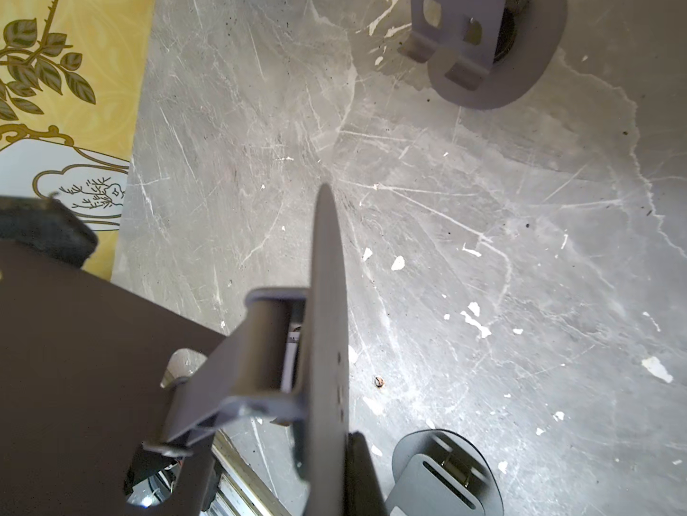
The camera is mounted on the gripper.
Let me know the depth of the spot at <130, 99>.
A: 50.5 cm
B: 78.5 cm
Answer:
A
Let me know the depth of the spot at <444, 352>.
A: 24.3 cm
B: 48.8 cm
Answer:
A
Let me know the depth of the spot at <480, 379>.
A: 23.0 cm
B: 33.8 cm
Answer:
A
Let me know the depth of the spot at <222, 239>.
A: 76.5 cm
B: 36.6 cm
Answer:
B
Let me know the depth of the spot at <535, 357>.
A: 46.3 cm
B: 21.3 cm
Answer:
B
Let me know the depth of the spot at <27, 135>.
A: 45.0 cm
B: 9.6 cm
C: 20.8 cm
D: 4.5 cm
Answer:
A
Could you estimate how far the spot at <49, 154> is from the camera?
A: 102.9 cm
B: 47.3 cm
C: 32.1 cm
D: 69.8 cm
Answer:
B
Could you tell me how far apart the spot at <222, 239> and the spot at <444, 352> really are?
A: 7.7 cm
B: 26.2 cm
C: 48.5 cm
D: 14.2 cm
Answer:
B
